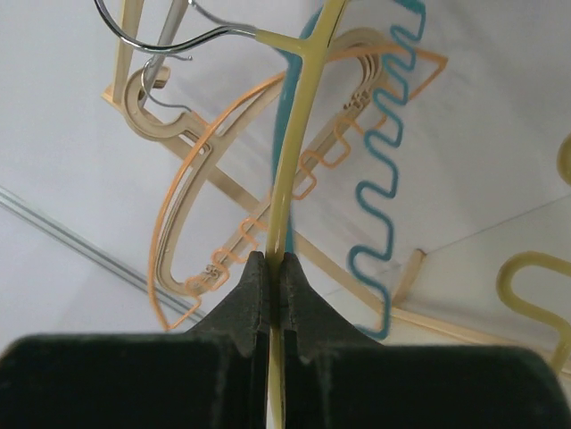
Query: Does the surface at 473,275 appear deeper in the image than the surface at 163,307? Yes or no?
Result: no
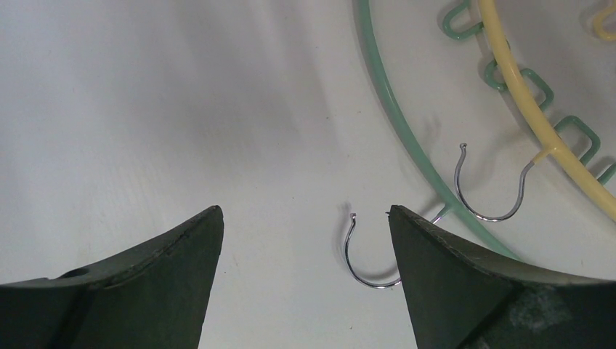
Query: Does the surface at 431,270 appear deeper in the image than the surface at 371,272? Yes or no?
Result: no
